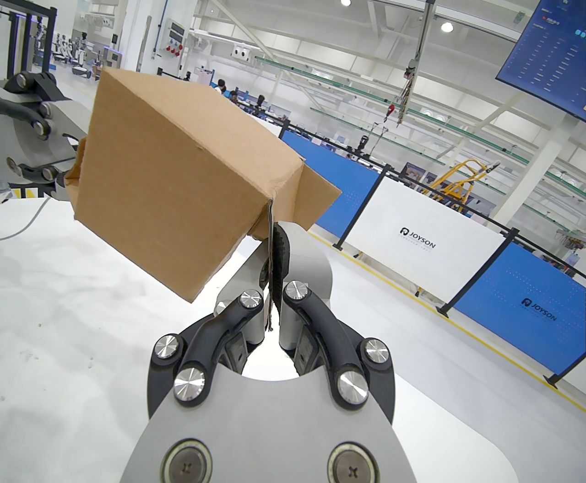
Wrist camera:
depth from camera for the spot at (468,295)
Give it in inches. That's 91 inches.
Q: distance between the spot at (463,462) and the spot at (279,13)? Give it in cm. I get 673 centimeters.
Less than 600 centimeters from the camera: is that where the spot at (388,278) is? Yes
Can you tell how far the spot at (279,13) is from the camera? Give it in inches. Close to 183 inches.
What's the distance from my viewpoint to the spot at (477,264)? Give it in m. Maybe 2.24 meters.
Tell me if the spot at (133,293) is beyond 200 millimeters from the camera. Yes
